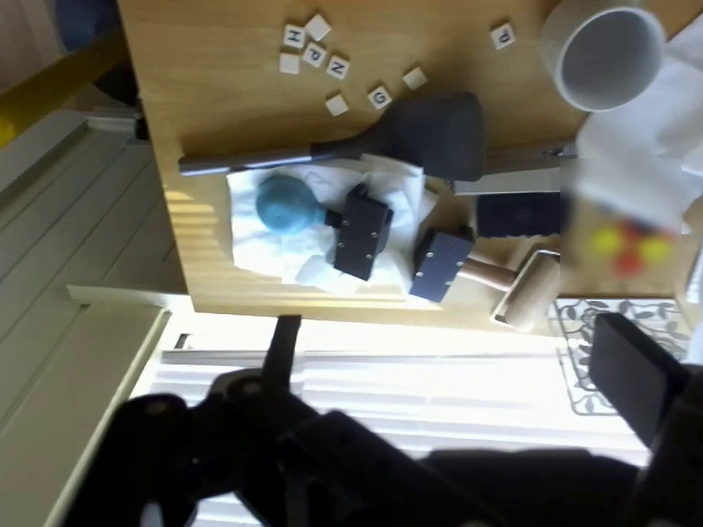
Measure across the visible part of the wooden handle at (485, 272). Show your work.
Physical span ~ 6.5 cm
Endpoints: (463, 265), (512, 282)
Span in the image = sqrt((512 - 463)**2 + (282 - 265)**2) = 52 px
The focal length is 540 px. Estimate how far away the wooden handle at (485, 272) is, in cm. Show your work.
Distance = focal length * physical span / span in the image = 540 * 6.5 / 52 = 67.5 cm
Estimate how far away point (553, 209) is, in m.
0.600
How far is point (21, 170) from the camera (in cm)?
116.2
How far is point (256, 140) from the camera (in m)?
0.607
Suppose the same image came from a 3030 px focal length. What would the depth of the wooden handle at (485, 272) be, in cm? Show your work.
Distance = focal length * physical span / span in the image = 3030 * 6.5 / 52 = 378.8 cm
